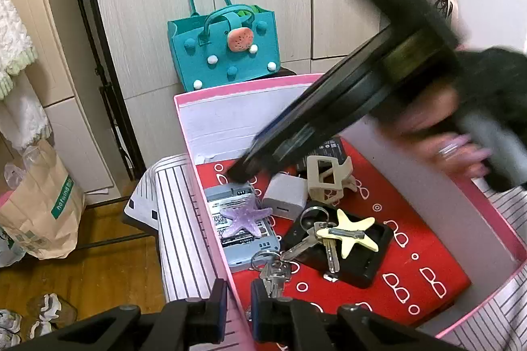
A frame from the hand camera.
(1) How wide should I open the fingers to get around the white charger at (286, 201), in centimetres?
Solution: 4.2
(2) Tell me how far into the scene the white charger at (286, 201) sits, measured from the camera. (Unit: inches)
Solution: 11.6
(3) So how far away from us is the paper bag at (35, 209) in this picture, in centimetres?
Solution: 79.4
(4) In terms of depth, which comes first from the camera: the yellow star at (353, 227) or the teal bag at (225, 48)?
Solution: yellow star
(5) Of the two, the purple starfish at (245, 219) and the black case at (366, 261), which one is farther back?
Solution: purple starfish
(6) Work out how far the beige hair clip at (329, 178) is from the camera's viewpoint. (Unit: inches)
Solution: 12.2
